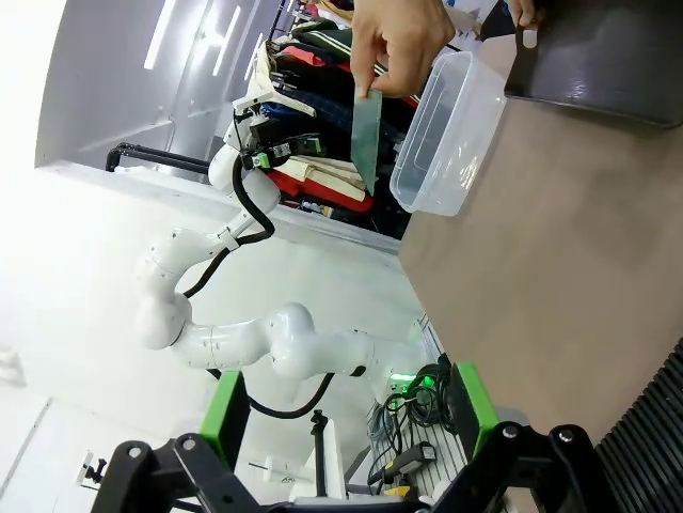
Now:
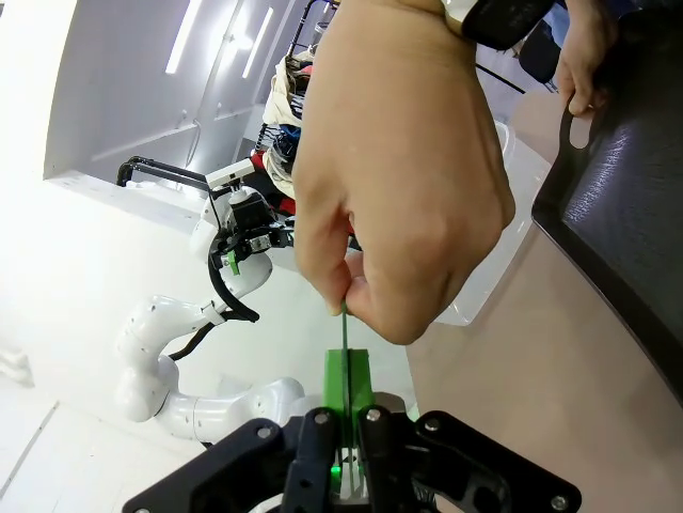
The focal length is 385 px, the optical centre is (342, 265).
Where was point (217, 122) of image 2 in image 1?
[190, 119]
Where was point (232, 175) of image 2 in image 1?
[255, 100]
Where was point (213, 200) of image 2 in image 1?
[237, 124]
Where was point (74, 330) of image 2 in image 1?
[66, 319]
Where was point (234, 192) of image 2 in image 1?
[255, 116]
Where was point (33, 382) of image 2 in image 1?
[25, 381]
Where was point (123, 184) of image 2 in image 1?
[112, 170]
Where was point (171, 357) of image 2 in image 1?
[184, 294]
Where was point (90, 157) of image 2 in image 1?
[77, 149]
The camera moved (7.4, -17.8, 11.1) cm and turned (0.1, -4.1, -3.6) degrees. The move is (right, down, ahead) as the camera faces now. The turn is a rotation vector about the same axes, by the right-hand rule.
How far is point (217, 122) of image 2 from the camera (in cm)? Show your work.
In image 1: (190, 119)
Lens distortion: too large to triangulate
Estimated depth ≈ 456.9 cm
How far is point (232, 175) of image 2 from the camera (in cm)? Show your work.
In image 1: (255, 100)
Lens distortion: too large to triangulate
Estimated depth ≈ 57.3 cm
